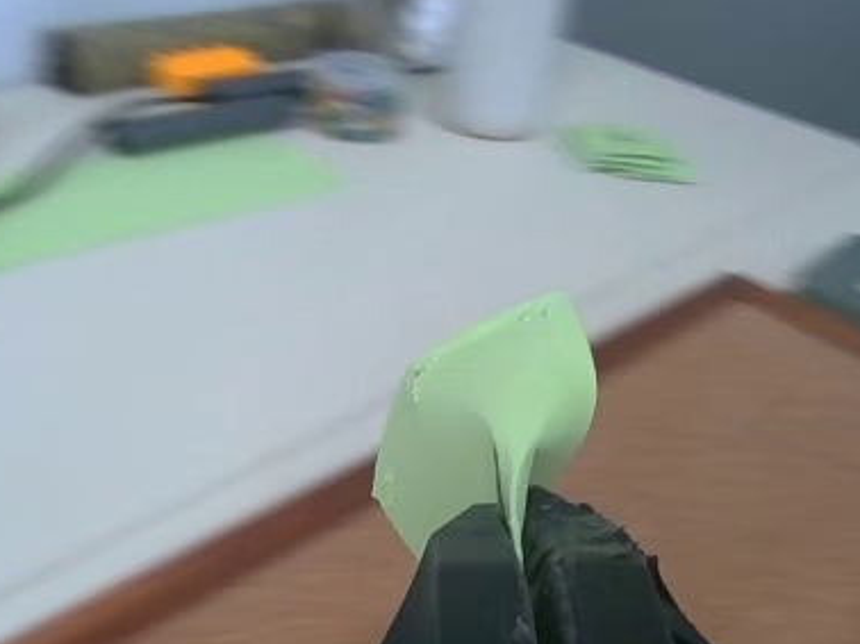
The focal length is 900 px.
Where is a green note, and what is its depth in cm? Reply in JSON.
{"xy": [488, 424], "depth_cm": 10.6}
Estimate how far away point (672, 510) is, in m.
0.303
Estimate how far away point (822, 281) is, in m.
0.465
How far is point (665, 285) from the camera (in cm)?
46.3
